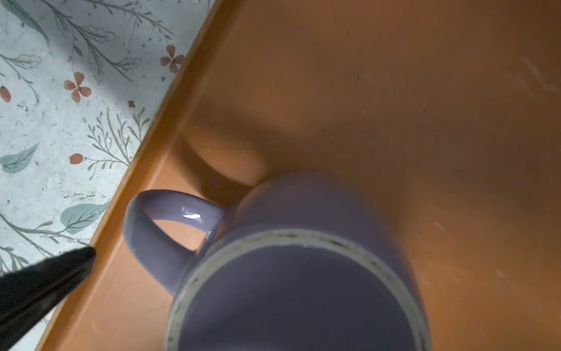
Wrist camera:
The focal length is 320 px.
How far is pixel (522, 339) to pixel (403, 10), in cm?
It comes to 17.2 cm.
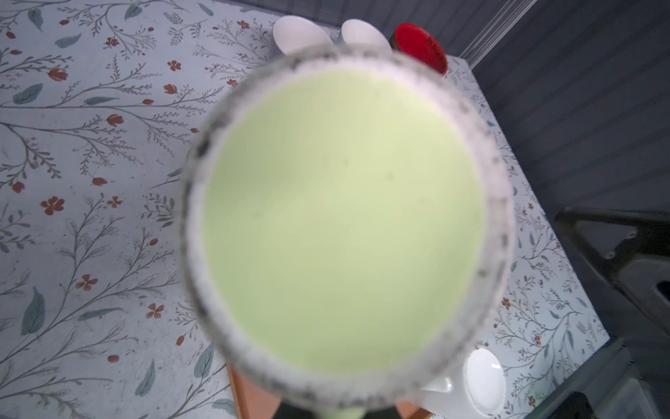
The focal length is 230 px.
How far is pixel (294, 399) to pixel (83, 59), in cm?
It comes to 42.6 cm.
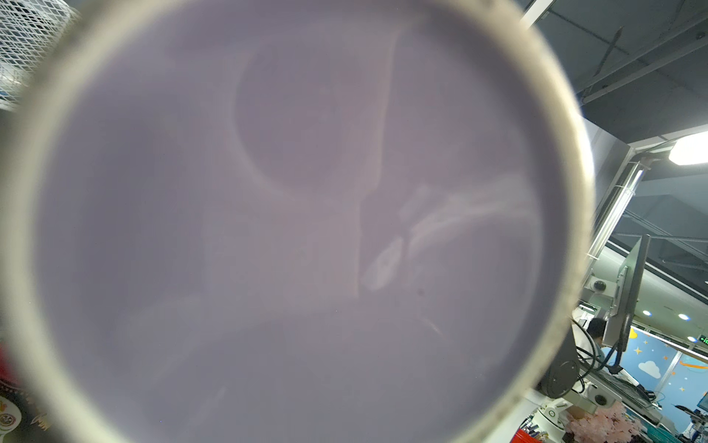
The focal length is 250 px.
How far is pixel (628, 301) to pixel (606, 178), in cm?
It comes to 32.0 cm.
